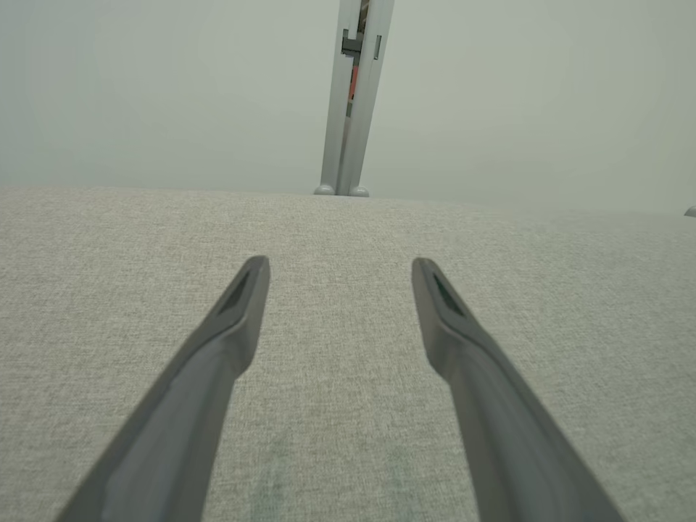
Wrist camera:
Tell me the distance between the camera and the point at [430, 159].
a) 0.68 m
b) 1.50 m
a
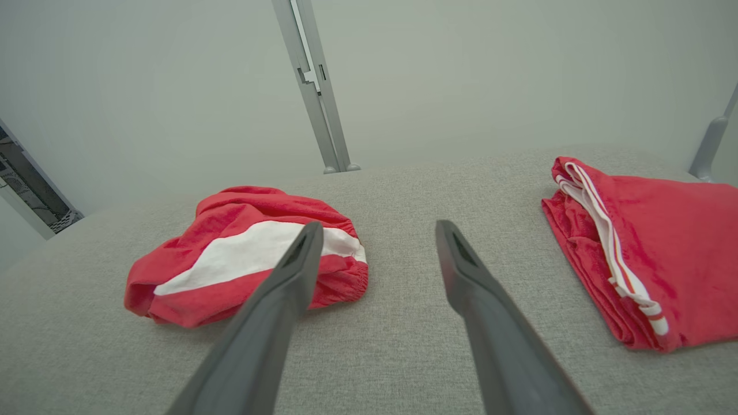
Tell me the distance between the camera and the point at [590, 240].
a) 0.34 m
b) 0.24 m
b
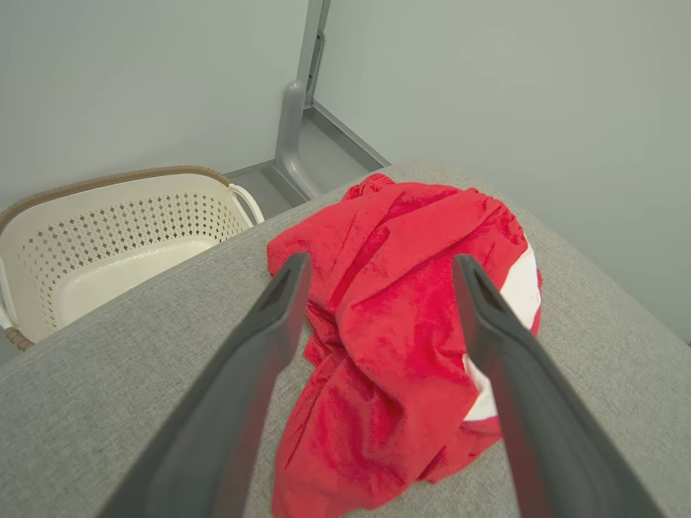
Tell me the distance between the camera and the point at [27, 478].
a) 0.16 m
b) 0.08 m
a
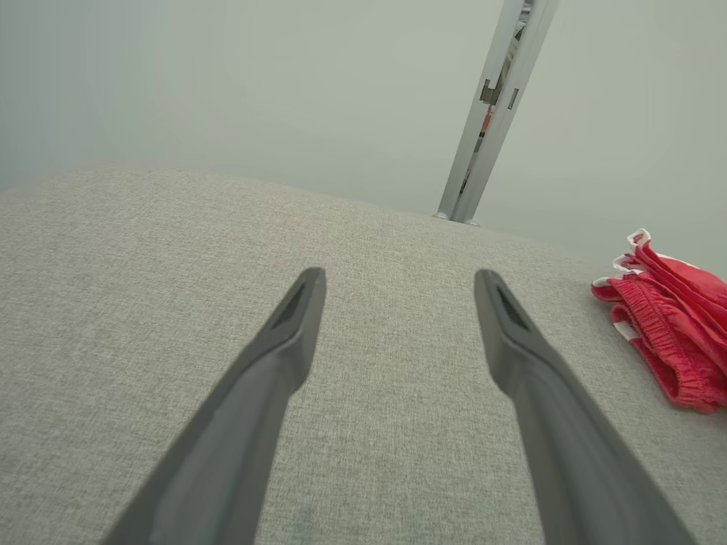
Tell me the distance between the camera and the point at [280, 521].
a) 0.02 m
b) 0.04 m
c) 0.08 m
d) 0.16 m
d
